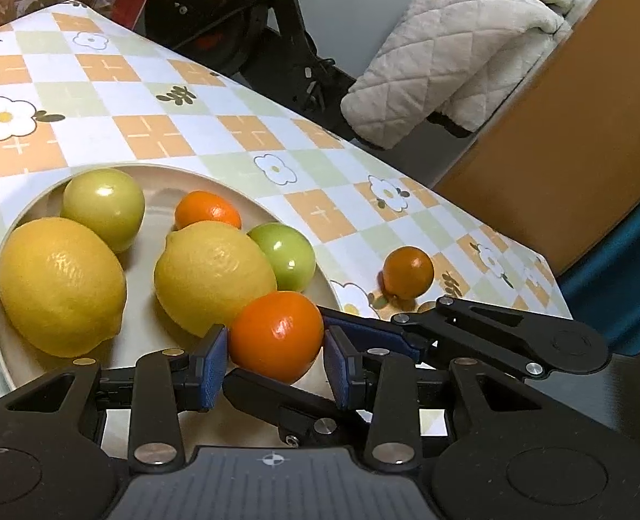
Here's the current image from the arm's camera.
1. Is the spot at pixel (139, 114) more than 500 mm from where the picture was taken? Answer yes or no.
no
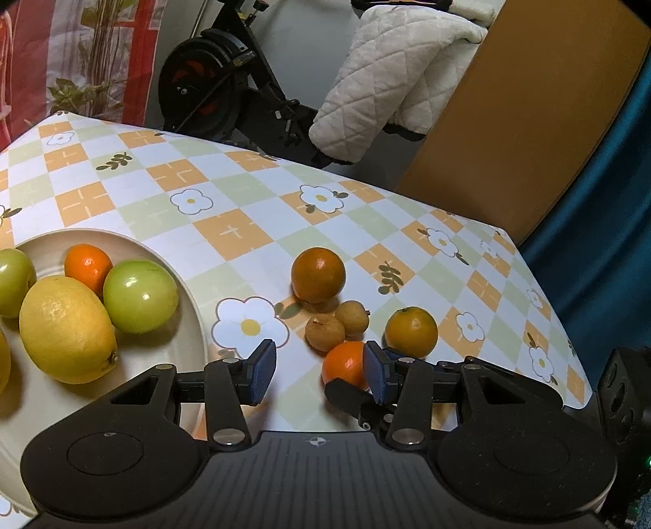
2. Is the spot at pixel (167, 385) more than 40 mm from where the picture was taken? Answer yes or no.
yes
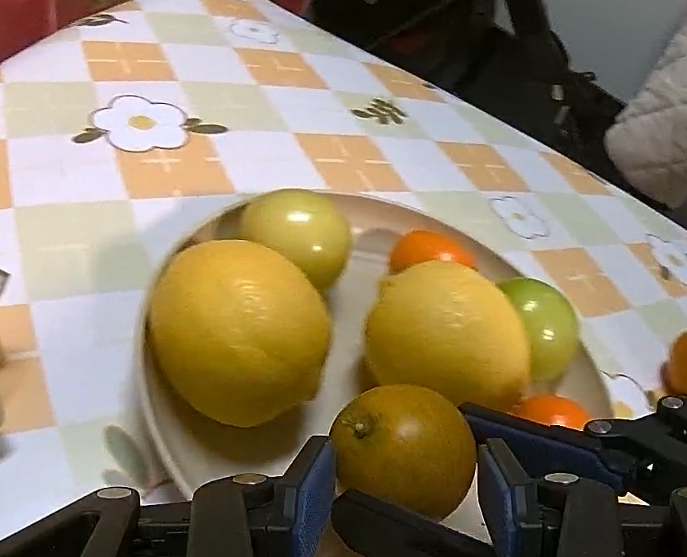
3. Is the spot at pixel (126, 42) more than 200 mm from where the picture was taken? Answer yes or no.
yes
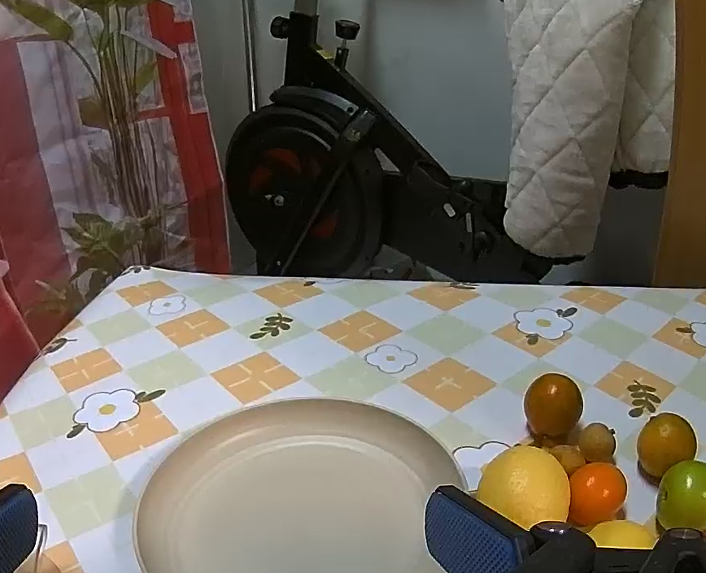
4. Is the spot at pixel (284, 147) more than 2500 mm from where the picture was taken? Answer yes or no.
no
